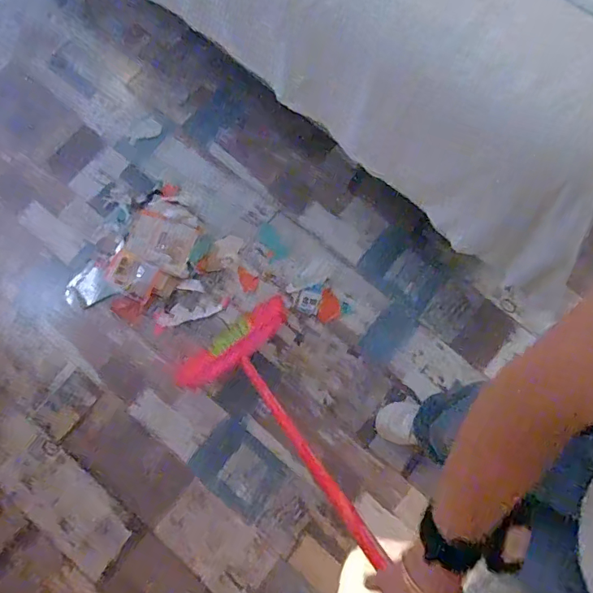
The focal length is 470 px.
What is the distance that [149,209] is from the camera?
1379 millimetres

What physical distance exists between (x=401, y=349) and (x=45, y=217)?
3.649 ft

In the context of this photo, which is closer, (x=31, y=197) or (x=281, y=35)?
(x=281, y=35)

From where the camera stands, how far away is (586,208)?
1129mm

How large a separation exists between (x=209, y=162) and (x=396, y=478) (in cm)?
103.9

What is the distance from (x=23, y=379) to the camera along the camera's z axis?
1.314 m

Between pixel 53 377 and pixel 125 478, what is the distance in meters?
0.346

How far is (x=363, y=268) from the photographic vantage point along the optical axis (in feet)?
4.327

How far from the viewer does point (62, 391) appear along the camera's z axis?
1287 mm

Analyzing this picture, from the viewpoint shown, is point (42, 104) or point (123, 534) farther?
point (42, 104)

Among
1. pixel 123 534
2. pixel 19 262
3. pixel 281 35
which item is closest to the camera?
pixel 281 35

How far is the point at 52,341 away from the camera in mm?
1318

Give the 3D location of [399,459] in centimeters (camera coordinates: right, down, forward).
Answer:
(27.5, 43.6, 124.7)

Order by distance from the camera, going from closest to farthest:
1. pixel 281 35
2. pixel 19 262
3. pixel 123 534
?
pixel 281 35 < pixel 123 534 < pixel 19 262

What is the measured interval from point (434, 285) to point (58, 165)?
1229mm

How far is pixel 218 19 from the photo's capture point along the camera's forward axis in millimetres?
1165

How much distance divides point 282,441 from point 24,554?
70.8 cm

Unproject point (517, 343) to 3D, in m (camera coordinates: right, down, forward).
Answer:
(0.602, 0.128, 1.273)

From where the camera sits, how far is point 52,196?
4.613ft

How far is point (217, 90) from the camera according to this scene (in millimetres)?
1350

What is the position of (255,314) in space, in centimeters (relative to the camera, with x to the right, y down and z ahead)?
(-11.5, 5.1, 130.3)

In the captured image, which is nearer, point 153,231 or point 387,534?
point 387,534

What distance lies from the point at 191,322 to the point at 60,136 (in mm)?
762
